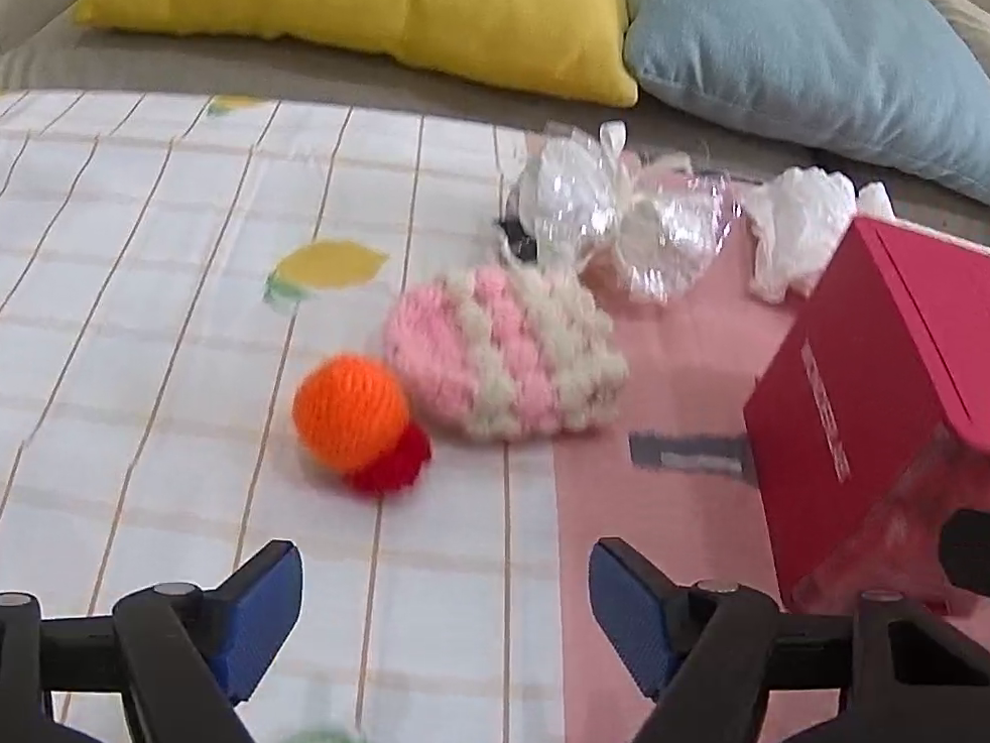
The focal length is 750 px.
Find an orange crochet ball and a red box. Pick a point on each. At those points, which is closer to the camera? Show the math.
Orange crochet ball: pixel (349, 409), depth: about 26.5 cm
Red box: pixel (925, 387), depth: about 20.9 cm
Depths: 20.9 < 26.5
Closer to the camera: red box
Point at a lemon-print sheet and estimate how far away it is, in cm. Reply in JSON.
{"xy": [13, 342], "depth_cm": 31.4}
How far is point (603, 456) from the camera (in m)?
0.321
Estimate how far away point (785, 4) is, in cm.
51.7
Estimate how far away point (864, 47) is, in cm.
50.8
